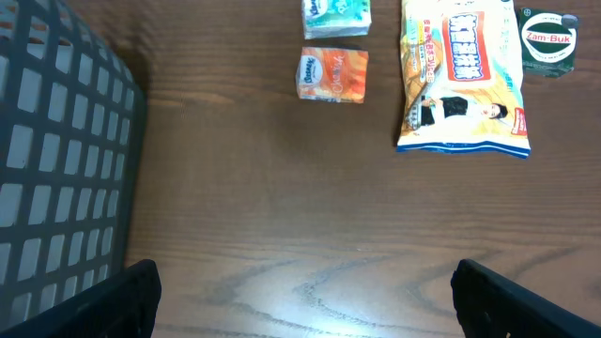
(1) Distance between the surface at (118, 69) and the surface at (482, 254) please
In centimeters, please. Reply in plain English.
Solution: The distance is about 40.8 centimeters.
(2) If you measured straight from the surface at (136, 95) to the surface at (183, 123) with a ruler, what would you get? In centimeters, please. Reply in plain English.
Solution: ~5.6 centimeters
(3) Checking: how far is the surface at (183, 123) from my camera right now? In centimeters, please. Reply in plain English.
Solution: 35.4 centimeters, roughly.
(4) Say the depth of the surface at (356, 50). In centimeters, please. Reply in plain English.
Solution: Roughly 32.6 centimeters from the viewpoint.
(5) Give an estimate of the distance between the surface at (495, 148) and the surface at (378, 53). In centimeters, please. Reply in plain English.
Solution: Looks like 16.3 centimeters.
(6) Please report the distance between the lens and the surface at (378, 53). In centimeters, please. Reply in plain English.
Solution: Around 35.2 centimeters.
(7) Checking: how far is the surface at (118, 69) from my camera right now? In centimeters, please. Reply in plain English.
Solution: Somewhere near 28.1 centimeters.
